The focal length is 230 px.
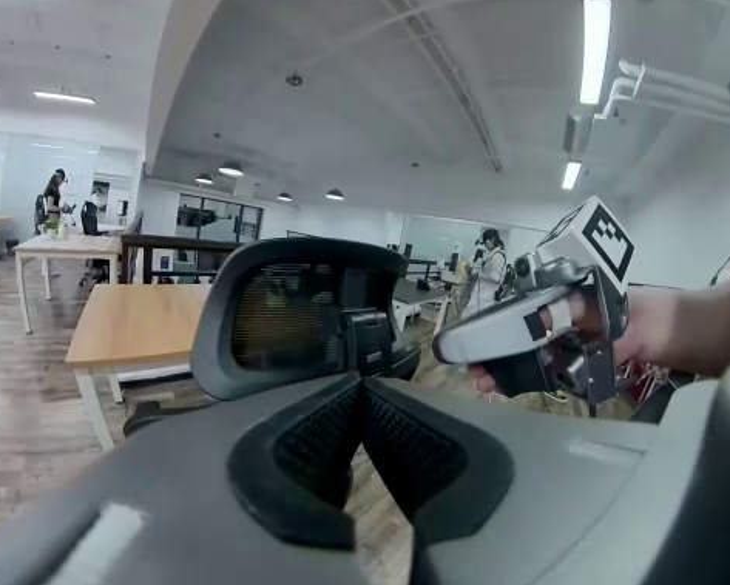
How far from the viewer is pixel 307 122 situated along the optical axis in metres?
3.853

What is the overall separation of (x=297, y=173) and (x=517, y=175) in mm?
5661

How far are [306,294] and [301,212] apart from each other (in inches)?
246.10

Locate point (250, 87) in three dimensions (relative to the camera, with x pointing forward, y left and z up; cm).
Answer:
(268.8, 186.7, 329.2)

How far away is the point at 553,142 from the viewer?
112.07 inches

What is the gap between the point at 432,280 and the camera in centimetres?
446.2

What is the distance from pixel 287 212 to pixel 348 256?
6.424 metres

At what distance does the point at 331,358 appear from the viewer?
0.288 meters

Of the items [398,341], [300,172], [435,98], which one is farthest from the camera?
[300,172]

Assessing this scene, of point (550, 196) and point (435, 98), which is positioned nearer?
point (435, 98)

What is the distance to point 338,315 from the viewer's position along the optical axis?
0.278 meters

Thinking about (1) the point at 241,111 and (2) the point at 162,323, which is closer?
(2) the point at 162,323

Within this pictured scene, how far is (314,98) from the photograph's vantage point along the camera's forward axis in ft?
9.994

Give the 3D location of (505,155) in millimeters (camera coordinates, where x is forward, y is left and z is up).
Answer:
(3834, -2891, 2718)

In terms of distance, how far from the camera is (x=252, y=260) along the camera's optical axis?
231 millimetres

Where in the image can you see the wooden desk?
(136,320)

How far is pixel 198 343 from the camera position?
0.231 meters

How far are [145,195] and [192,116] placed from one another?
129.41 inches
